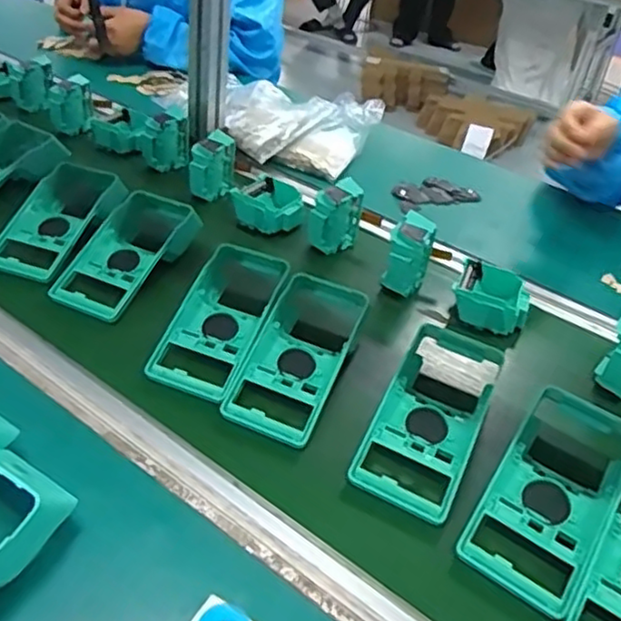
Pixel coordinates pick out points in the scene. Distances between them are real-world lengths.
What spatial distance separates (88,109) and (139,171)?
161 millimetres

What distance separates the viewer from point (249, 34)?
4.116 ft

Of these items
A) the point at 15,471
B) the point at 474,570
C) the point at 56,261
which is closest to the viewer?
the point at 15,471

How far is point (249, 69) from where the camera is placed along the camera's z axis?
1.303m

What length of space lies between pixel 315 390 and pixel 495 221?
0.454 metres

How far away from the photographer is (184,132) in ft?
3.006

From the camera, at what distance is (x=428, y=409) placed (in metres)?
0.583

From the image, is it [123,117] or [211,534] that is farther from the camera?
[123,117]

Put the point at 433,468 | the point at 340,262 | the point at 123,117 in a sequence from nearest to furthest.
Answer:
the point at 433,468
the point at 340,262
the point at 123,117

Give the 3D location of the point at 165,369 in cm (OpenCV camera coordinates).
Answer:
(-13.3, 5.2, 59.9)

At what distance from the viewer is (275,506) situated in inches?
20.61

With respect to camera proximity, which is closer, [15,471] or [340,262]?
[15,471]

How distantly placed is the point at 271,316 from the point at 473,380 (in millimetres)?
208

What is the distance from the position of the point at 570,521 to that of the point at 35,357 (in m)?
0.470

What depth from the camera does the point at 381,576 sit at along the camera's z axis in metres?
0.498

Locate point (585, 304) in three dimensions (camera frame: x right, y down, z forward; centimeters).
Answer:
(31.8, -0.9, 78.6)

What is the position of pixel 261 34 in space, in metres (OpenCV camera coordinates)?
(-0.099, -0.546, 1.261)

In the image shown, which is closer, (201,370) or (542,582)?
(542,582)

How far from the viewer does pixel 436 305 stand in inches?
29.78

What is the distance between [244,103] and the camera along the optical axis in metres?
1.002

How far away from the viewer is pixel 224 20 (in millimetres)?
870

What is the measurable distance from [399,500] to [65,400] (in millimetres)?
289

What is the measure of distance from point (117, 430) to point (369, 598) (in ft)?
0.770
